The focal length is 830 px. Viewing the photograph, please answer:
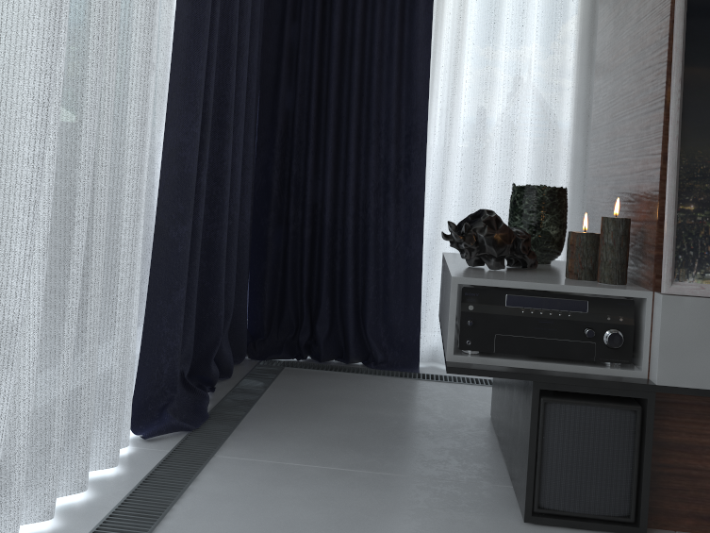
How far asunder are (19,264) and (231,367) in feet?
5.16

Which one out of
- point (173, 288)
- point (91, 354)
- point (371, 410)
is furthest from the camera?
point (371, 410)

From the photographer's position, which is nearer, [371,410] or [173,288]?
[173,288]

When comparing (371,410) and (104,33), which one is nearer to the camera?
(104,33)

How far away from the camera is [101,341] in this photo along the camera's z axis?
189cm

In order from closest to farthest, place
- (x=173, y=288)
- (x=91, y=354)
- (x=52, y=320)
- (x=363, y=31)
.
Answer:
(x=52, y=320)
(x=91, y=354)
(x=173, y=288)
(x=363, y=31)

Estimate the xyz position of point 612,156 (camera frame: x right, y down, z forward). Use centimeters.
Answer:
(70, -30, 226)

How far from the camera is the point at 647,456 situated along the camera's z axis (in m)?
1.79

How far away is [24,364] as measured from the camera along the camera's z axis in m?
1.48

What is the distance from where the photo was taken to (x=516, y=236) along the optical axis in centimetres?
212

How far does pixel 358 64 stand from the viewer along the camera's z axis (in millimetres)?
3194

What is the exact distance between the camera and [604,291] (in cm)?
183

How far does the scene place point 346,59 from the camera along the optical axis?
327 centimetres

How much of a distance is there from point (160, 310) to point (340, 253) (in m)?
1.21

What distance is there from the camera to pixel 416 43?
10.4ft

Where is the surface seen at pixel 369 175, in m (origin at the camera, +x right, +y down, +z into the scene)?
(0.06, -0.35, 3.24)

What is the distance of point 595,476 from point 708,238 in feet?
1.81

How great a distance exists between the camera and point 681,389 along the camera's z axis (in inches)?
69.9

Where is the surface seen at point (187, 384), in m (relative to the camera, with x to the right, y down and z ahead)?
(-0.51, 0.36, 2.56)

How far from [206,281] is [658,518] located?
145 centimetres

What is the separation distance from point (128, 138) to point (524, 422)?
1091 mm

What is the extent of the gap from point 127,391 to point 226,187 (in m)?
0.80

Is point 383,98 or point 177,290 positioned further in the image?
point 383,98
